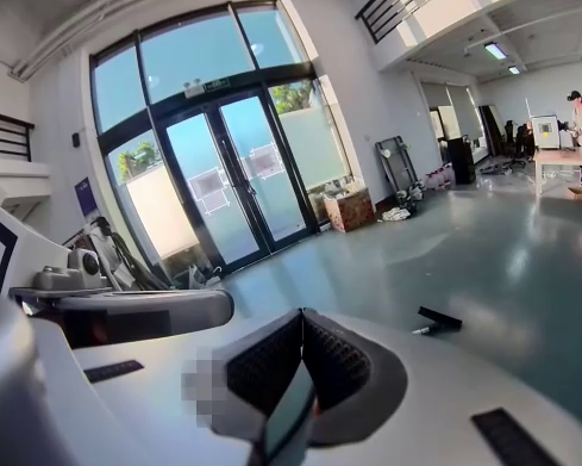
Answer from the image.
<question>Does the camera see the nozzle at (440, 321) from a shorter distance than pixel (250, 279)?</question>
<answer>yes</answer>
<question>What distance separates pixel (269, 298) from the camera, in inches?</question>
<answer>approx. 69.6in</answer>
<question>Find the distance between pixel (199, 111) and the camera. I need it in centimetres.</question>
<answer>approx. 211.6cm</answer>
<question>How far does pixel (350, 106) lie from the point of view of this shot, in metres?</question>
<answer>approx. 2.396m</answer>
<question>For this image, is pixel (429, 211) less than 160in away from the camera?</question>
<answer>yes</answer>
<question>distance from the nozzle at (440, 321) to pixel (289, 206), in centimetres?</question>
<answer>approx. 236.0cm</answer>
